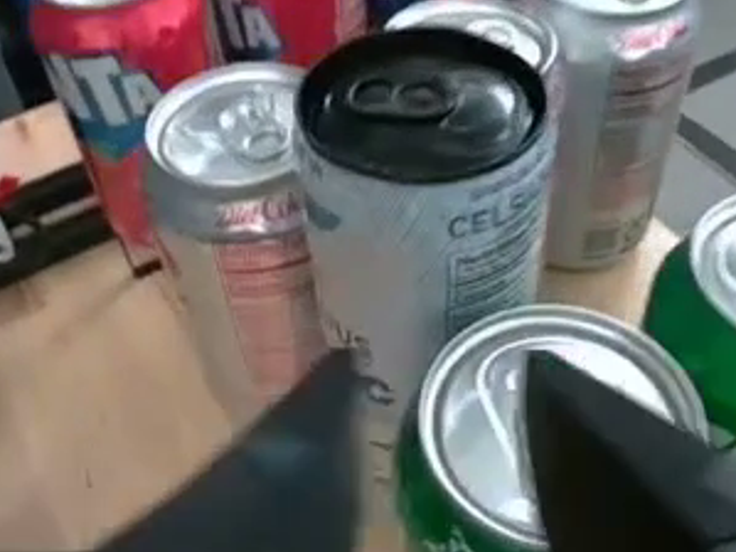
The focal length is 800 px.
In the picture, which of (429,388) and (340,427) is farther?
(429,388)

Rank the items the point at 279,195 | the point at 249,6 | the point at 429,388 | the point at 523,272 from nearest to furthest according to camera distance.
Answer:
the point at 429,388, the point at 523,272, the point at 279,195, the point at 249,6

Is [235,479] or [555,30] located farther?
[555,30]

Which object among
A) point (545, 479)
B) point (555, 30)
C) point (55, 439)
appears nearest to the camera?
point (545, 479)

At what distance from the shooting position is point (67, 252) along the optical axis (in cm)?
55.8

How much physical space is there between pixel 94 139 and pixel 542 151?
20.4cm

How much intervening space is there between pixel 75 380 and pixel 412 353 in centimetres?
36.3

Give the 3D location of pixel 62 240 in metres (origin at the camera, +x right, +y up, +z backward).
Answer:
(-0.211, 0.025, -0.554)

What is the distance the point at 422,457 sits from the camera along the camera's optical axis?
0.508ft

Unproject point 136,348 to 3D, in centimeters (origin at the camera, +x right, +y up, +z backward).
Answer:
(-14.6, -4.5, -50.8)

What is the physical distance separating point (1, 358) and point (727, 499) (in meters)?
0.52

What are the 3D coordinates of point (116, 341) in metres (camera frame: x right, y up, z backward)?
(-0.159, -0.041, -0.511)

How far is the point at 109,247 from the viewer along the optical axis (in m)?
0.57

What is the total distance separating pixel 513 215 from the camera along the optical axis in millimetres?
163

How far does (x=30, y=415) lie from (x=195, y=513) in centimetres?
46.0

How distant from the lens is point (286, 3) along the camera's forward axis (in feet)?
1.01

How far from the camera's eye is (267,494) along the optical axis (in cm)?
6.7

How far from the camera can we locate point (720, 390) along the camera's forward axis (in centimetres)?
17.2

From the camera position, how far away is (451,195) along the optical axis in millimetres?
153

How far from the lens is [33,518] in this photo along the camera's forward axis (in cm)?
43.6

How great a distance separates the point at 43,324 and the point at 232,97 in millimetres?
350

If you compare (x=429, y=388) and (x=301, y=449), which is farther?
(x=429, y=388)

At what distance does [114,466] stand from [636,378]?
364 millimetres
